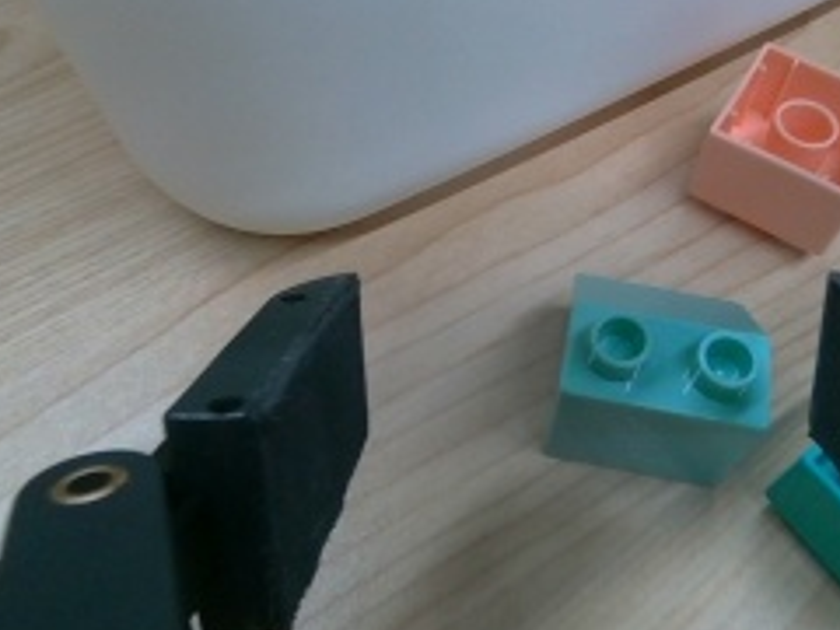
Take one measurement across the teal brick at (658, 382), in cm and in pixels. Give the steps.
Physical size ≈ 3.1 cm
Endpoints: (564, 364), (767, 403)
Size in the image = √((767 - 564)² + (403 - 364)²) = 207 px
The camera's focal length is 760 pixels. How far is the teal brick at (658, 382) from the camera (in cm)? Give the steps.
Distance = focal length × physical size / size in the image = 760 × 3.1 / 207 = 11.4 cm
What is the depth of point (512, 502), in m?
0.132
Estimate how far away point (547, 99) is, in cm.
15.2
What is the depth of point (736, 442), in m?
0.118
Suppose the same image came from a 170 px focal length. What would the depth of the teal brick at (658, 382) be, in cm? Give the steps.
Distance = focal length × physical size / size in the image = 170 × 3.1 / 207 = 2.5 cm
